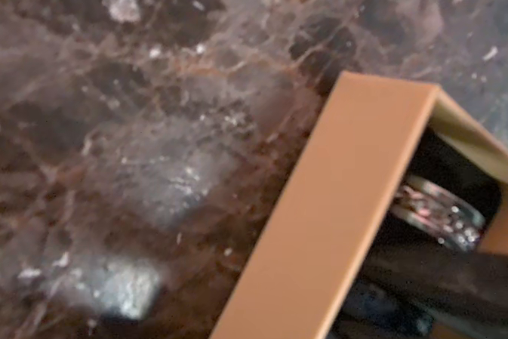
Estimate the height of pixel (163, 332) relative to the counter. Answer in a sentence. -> It's 0 mm up.
